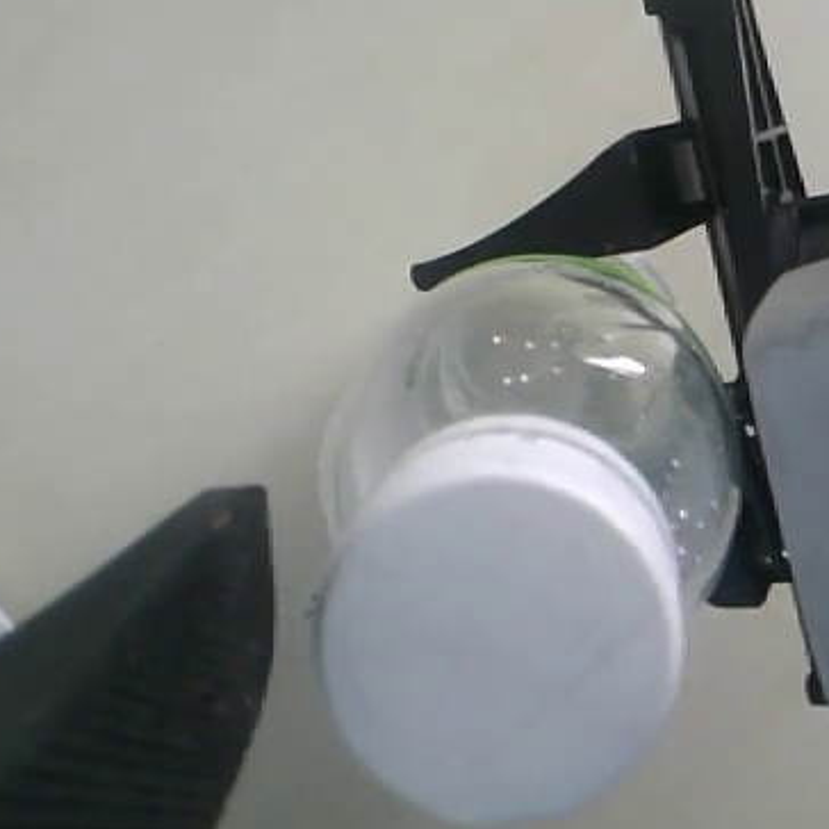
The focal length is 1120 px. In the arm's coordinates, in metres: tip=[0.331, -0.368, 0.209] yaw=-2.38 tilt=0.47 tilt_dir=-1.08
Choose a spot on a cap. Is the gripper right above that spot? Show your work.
Cap: at (499, 613)
Where the gripper would land: (588, 568)
Offset right in the picture: about -0.010 m
Offset up in the picture: about -0.004 m
Picture right, in the arm's axes = (cos(yaw), sin(yaw)) = (cos(-2.38), sin(-2.38)) = (-0.724, -0.690)
Picture up, in the arm's axes = (-sin(yaw), cos(yaw)) = (0.690, -0.724)
Move = offset right * picture right + offset up * picture up = -0.010 * (-0.724, -0.690) + (-0.004) * (0.690, -0.724) = (0.004, 0.010) m
New position = tip + move = (0.331, -0.368) + (0.004, 0.010) = (0.335, -0.358) m
Length of the move = sqrt(0.004^2 + 0.010^2) = 0.011 m
Lined up (within 0.02 m)? 0.011 < 0.02, so yes
